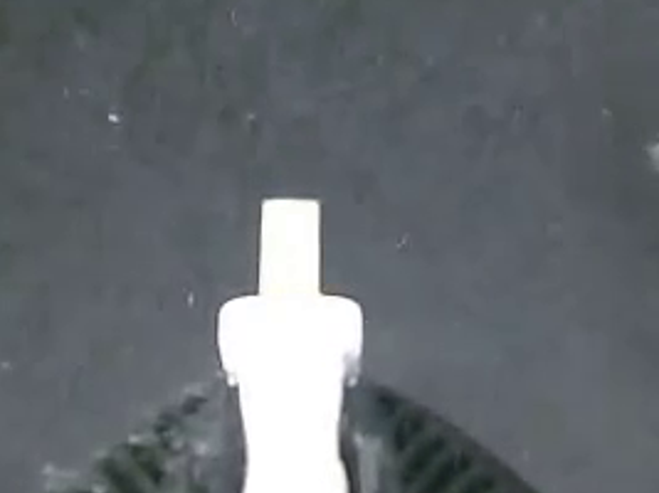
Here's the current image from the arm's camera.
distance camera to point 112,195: 22 cm.
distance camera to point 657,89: 22 cm.
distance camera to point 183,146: 22 cm.
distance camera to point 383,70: 22 cm.
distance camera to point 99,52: 21 cm.
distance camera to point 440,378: 24 cm.
